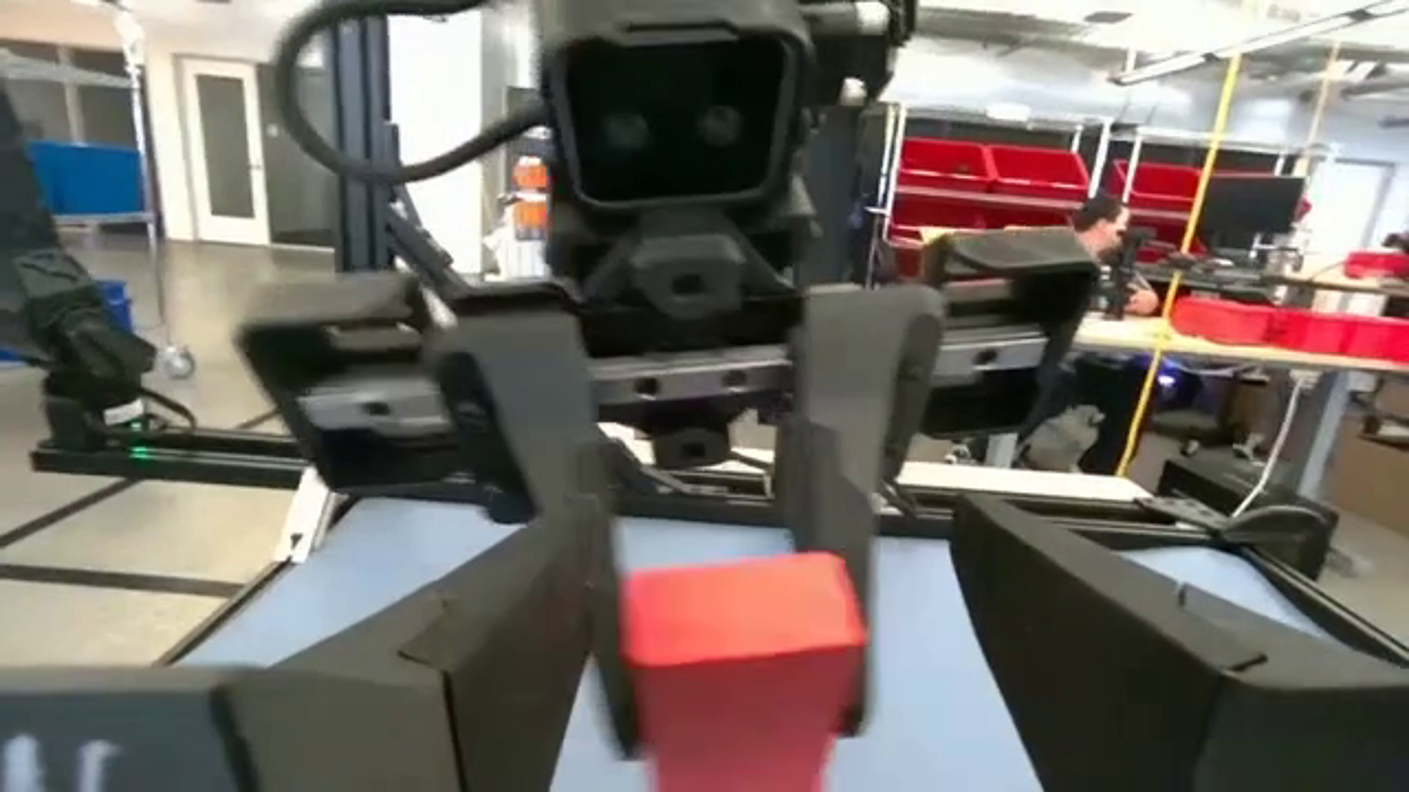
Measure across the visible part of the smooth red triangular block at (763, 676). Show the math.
Physical size: about 3.2 cm
Endpoints: (636, 691), (859, 666)
Size in the image = sqrt((859 - 636)^2 + (691 - 666)^2) = 224 px
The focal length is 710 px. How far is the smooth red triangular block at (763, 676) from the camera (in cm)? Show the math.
Depth = focal length * physical size / size in the image = 710 * 3.2 / 224 = 10.1 cm
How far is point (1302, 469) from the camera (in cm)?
255.6
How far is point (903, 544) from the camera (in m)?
0.562
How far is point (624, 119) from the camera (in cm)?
14.4
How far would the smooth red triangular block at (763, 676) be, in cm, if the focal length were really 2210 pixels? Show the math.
Depth = focal length * physical size / size in the image = 2210 * 3.2 / 224 = 31.6 cm
